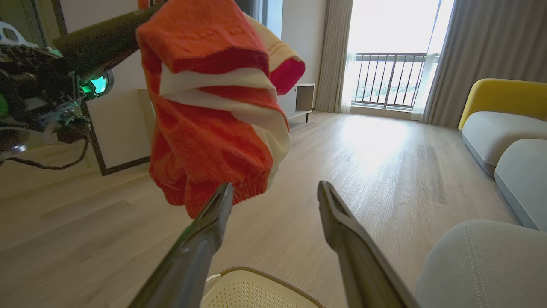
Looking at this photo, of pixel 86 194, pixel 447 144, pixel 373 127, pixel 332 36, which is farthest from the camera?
pixel 332 36

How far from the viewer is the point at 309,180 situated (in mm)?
1261

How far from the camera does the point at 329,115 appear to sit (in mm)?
3150

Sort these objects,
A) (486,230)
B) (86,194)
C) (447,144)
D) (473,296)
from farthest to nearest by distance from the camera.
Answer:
(447,144) > (86,194) > (486,230) > (473,296)

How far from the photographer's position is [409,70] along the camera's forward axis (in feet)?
9.66

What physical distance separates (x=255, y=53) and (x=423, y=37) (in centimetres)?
361.8

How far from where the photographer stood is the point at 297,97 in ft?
7.50

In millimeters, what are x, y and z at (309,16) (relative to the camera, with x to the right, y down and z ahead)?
(485, -1811, 2759)

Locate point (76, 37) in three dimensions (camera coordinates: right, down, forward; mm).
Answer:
(-122, -73, 126)

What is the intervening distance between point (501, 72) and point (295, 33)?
2.48 metres

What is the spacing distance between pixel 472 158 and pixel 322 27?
257.4 cm

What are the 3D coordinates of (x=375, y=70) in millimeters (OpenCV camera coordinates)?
(1558, -1255, 3159)

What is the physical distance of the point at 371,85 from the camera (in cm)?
325.5

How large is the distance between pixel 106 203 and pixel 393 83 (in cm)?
356.6

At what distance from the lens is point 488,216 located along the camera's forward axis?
957 mm

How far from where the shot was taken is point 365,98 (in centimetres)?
336.0

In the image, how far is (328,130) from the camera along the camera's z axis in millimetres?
2351

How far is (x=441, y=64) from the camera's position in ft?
8.66

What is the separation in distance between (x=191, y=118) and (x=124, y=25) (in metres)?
0.09

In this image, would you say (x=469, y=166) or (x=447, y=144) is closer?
(x=469, y=166)

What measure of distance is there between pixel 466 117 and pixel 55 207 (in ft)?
10.74

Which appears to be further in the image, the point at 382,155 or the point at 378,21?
the point at 378,21

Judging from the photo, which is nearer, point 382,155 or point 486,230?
point 486,230
